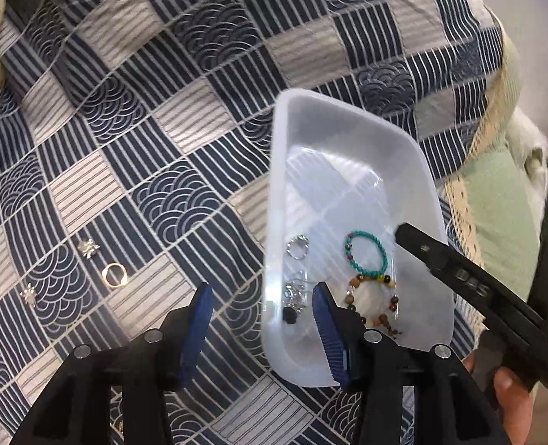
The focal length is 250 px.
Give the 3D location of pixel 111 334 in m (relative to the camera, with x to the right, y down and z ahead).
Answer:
(-0.138, 0.097, 0.166)

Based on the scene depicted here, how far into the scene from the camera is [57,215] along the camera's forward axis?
0.183 metres

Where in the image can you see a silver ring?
[297,247]

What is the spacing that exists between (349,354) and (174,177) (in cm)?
23.0

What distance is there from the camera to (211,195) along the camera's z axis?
24.7cm

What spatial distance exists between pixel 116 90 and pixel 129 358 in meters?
0.282

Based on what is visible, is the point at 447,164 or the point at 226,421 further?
the point at 447,164

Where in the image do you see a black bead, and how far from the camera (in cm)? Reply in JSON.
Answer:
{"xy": [290, 315], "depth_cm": 21.6}

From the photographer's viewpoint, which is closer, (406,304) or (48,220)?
(48,220)

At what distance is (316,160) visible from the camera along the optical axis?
1.016 feet

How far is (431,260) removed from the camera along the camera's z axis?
0.460ft

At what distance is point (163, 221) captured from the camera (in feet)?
0.726

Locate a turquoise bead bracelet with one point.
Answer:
(366, 251)

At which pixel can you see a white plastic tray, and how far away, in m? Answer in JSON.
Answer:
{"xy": [353, 134], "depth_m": 0.299}

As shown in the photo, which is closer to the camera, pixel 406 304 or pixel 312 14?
pixel 312 14

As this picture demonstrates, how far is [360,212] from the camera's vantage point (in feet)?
0.990

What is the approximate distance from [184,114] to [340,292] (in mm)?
264

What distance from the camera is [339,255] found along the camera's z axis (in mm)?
267

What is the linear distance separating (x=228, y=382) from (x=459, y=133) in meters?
0.448

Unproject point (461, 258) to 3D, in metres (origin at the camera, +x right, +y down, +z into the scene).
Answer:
(0.109, 0.020, 0.116)

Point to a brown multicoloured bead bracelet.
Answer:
[372, 302]

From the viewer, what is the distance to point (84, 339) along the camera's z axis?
0.509 ft

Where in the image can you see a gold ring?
(114, 273)
